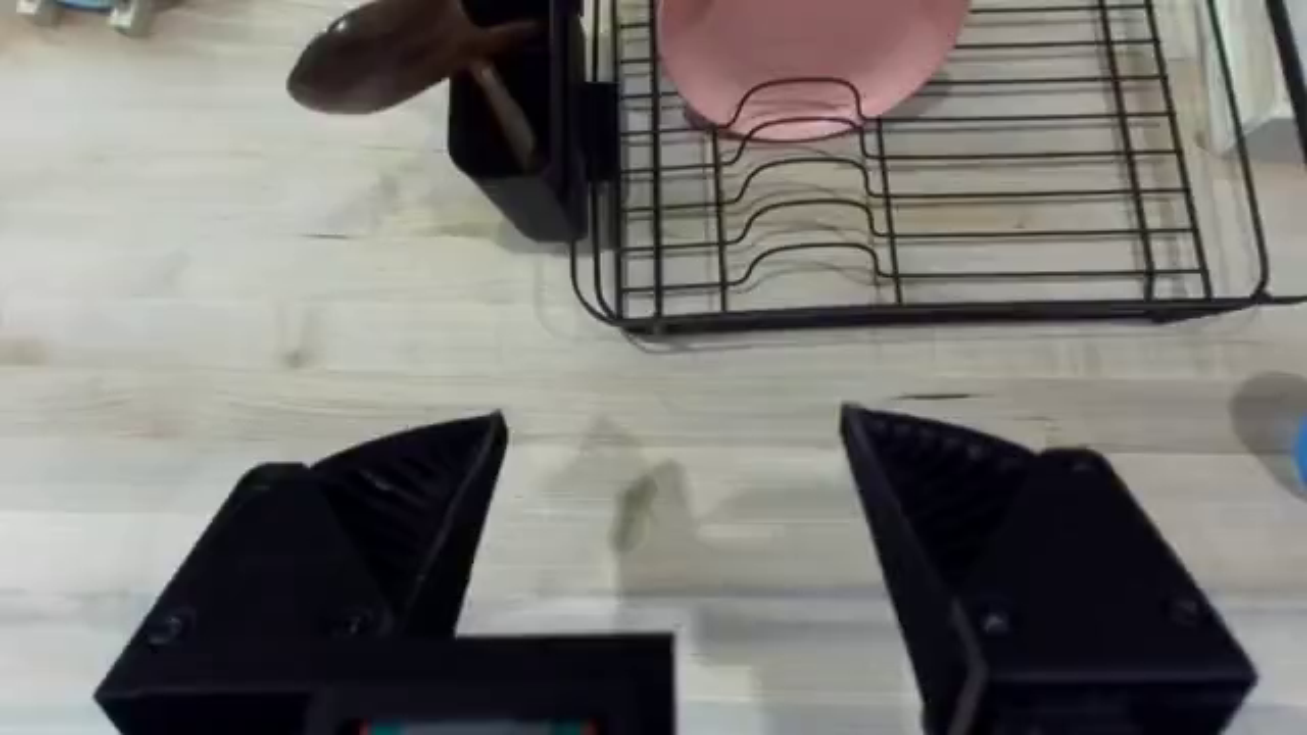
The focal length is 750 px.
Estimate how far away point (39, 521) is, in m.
0.459
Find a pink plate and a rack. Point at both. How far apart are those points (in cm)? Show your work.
Pink plate: pixel (760, 54), depth ≈ 45.7 cm
Rack: pixel (1018, 203), depth ≈ 49.4 cm
Offset in the image plane ≈ 19.4 cm
Depth offset = 49.4 − 45.7 = 3.7 cm
Distance = √(offset in the image plane² + depth offset²) = √(19.4² + 3.7²) = 19.7 cm
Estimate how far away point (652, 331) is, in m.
0.479
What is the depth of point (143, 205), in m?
0.506
